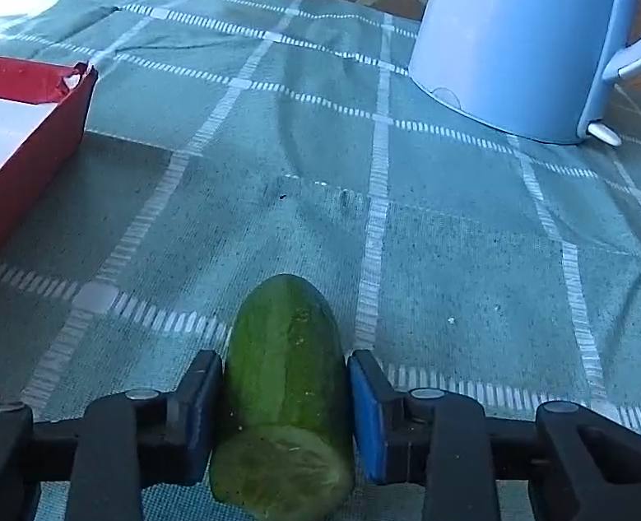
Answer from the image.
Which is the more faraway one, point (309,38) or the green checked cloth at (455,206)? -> point (309,38)
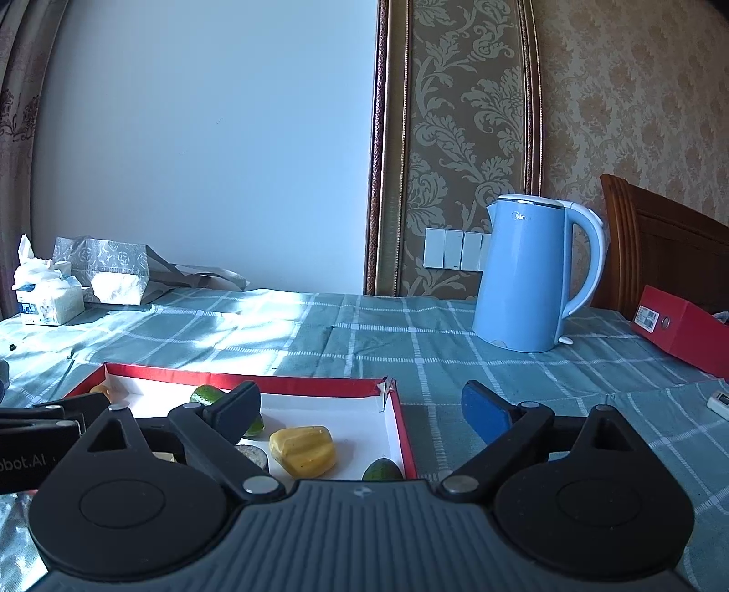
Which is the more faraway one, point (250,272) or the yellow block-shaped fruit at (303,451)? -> point (250,272)
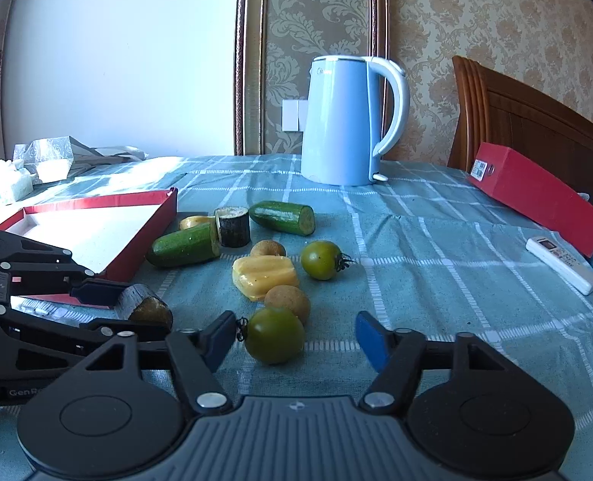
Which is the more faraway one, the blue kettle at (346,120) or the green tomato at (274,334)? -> the blue kettle
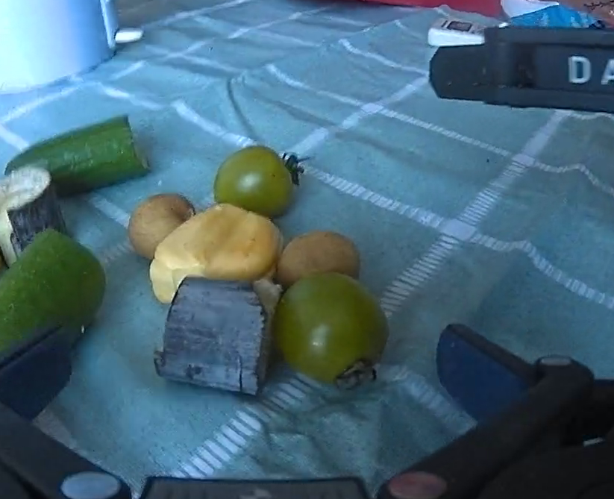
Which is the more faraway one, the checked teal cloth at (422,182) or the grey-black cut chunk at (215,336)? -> the checked teal cloth
